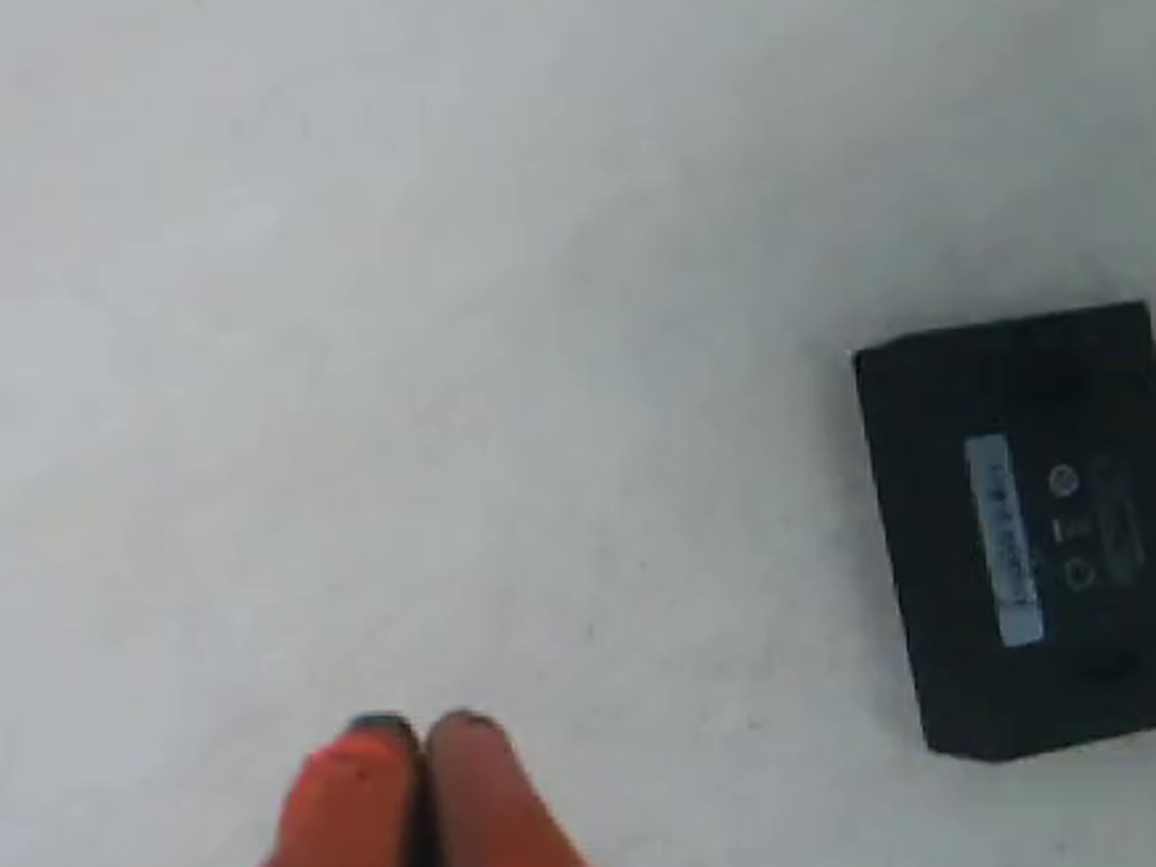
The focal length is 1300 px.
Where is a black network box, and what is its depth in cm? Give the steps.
Location: (1043, 534)
Edges: (998, 321), (1081, 743)
Size in the image = √((1081 - 998)² + (743 - 321)²) = 430 px
True size ≈ 8.1 cm
Distance = focal length · true size / size in the image = 1300 · 8.1 / 430 = 24.5 cm
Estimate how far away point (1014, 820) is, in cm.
27.4
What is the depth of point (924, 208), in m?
0.28
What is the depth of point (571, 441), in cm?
25.9
